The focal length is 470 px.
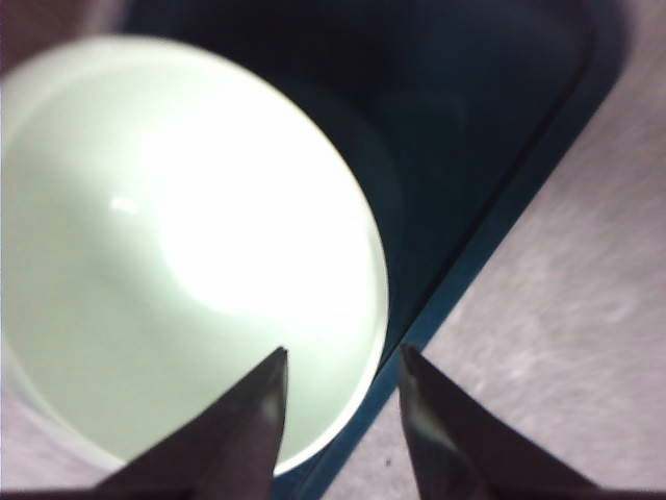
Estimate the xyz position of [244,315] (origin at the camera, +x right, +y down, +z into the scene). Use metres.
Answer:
(-0.040, 0.027, 0.192)

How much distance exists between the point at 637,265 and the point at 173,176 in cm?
17.0

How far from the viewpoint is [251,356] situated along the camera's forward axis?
0.194 metres

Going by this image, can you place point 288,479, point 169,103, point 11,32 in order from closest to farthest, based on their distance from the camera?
point 169,103, point 11,32, point 288,479

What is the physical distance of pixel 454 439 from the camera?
8.0cm

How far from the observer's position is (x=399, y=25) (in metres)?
0.158

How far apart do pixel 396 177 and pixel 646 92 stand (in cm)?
8.6

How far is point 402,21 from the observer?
15.8cm

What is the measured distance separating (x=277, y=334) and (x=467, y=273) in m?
0.079

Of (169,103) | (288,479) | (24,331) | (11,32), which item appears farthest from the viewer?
(288,479)

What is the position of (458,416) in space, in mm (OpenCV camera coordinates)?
(21, 31, 87)

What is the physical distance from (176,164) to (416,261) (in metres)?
0.094

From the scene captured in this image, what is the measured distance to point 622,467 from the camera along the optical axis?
195 millimetres

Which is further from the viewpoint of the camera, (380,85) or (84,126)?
(380,85)

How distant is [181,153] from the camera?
0.159 m

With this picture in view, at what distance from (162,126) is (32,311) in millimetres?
79

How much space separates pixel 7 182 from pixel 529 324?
0.598 ft

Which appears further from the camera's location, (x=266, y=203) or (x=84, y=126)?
(x=266, y=203)

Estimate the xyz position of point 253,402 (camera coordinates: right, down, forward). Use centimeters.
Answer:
(-1.7, 3.0, 9.3)

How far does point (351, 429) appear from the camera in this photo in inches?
7.95

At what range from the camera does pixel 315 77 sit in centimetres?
16.7

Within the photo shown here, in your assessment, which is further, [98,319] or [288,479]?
[288,479]

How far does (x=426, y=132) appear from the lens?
16.7 centimetres
